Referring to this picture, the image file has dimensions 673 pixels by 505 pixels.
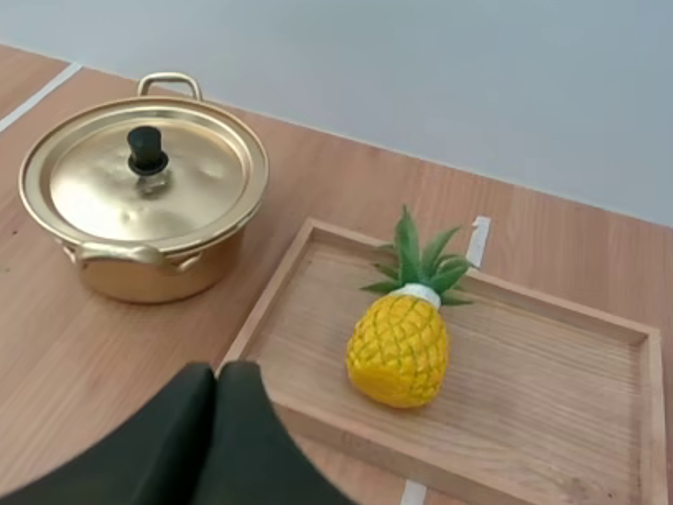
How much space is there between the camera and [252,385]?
108mm

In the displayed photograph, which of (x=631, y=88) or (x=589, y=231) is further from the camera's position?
(x=589, y=231)

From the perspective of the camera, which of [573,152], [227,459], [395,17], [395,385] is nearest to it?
[227,459]

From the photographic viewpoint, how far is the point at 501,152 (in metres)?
0.576

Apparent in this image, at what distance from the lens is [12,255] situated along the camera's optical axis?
46.6cm

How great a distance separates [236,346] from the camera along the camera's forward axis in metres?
0.403

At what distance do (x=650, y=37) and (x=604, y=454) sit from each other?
0.973ft

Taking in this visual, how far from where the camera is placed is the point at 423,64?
1.778 ft

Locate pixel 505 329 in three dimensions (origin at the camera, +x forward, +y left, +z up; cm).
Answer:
(45.8, -11.7, -5.4)

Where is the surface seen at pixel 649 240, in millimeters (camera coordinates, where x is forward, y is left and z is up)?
(555, -263, 10)

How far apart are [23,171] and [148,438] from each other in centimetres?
39.2

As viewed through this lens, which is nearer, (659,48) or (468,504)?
(468,504)

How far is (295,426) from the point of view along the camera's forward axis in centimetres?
38.9

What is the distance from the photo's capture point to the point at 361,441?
0.374 meters

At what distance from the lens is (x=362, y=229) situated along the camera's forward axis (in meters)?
0.528

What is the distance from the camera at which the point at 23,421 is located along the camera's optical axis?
0.376 metres

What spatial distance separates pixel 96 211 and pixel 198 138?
0.103m

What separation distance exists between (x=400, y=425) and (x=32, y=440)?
220 mm

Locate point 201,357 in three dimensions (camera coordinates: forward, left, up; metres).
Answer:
(0.423, 0.090, -0.070)

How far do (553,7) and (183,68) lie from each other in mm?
348

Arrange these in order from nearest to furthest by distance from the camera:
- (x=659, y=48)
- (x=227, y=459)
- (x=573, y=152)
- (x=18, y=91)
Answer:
1. (x=227, y=459)
2. (x=659, y=48)
3. (x=573, y=152)
4. (x=18, y=91)

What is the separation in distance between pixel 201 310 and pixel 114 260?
0.336 feet

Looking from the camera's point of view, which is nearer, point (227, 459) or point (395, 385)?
point (227, 459)
